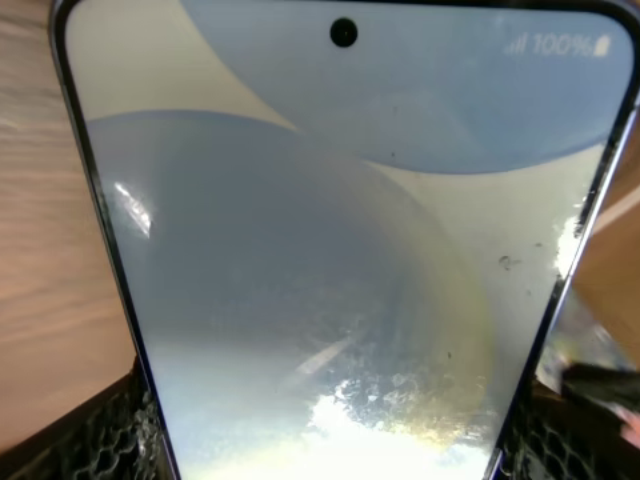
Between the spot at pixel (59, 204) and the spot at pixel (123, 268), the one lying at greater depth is the spot at pixel (59, 204).
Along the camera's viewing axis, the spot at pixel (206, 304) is 7.4 centimetres out.
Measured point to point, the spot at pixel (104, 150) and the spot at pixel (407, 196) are 4.3 centimetres apart.
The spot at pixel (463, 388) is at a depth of 8.0 centimetres.
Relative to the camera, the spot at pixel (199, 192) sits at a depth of 6.4 centimetres.
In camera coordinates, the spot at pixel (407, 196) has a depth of 6.2 centimetres.
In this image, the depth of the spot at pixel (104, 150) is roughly 6.2 centimetres.
